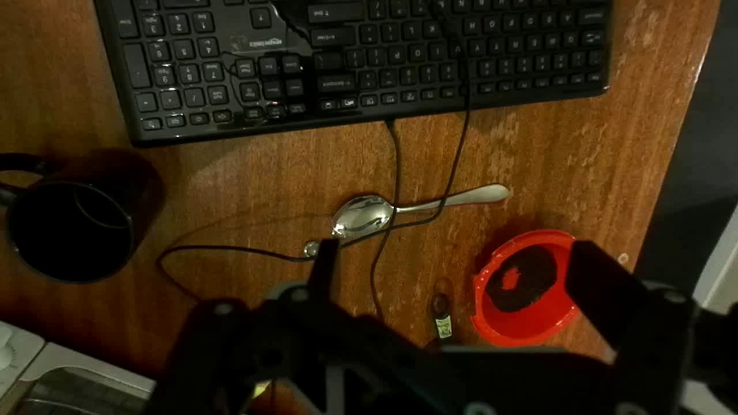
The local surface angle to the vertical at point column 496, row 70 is 88 degrees.
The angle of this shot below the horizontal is 65 degrees.
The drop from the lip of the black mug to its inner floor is 7.8 cm.
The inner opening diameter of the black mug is 8.0 cm.
